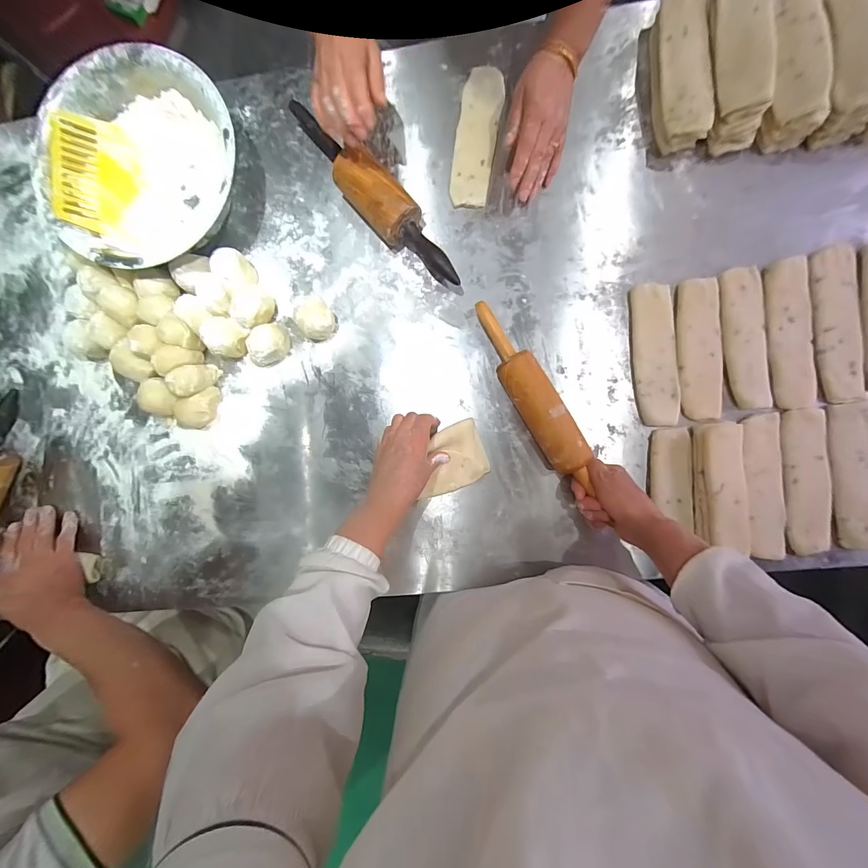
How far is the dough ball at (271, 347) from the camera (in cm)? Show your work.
Opposite edges: (245, 343), (291, 343)
True size ≈ 6.7 cm
Size in the image = 291 - 245 = 46 px
Focal length ≈ 360 px
Depth = focal length · true size / size in the image = 360 · 6.7 / 46 = 52.4 cm
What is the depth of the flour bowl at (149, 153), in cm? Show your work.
Opposite edges: (133, 43), (133, 269)
True size ≈ 32.3 cm
Size in the image = 269 - 43 = 226 px
Depth = focal length · true size / size in the image = 360 · 32.3 / 226 = 51.5 cm
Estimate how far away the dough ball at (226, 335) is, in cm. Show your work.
Opposite edges: (198, 334), (248, 334)
True size ≈ 7.3 cm
Size in the image = 248 - 198 = 50 px
Depth = focal length · true size / size in the image = 360 · 7.3 / 50 = 52.6 cm
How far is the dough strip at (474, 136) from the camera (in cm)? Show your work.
Opposite edges: (488, 65), (465, 207)
True size ≈ 20.4 cm
Size in the image = √((488 - 465)² + (207 - 65)²) = 144 px
Depth = focal length · true size / size in the image = 360 · 20.4 / 144 = 51.0 cm
